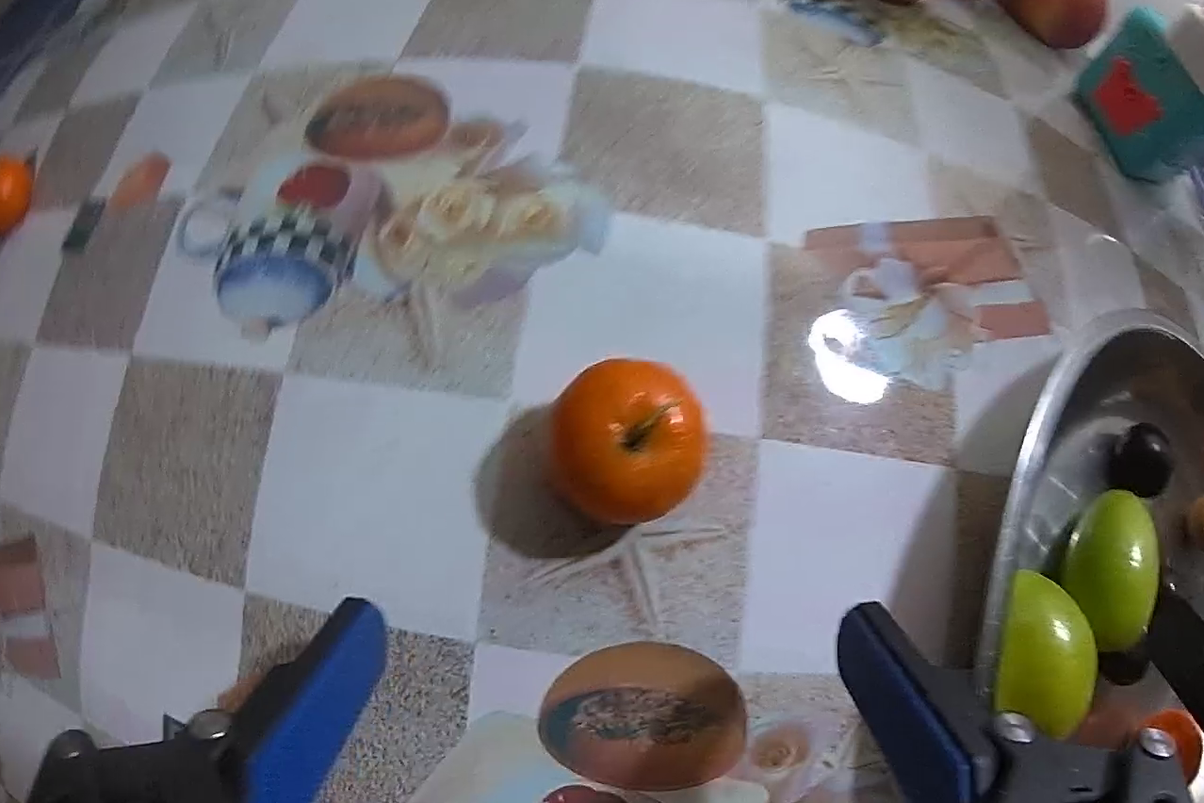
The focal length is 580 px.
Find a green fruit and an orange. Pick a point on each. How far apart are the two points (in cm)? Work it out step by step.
Green fruit: at (1049, 661), depth ≈ 11.1 cm
Orange: at (630, 422), depth ≈ 12.0 cm
Gap in the image plane ≈ 12.8 cm
Depth gap = 12.0 − 11.1 = 0.9 cm
Straight-line distance = √(gap in the image plane² + depth gap²) = √(12.8² + 0.9²) = 12.8 cm
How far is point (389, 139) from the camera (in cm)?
16.2
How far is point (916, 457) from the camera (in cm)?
15.4
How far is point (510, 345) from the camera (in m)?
0.15
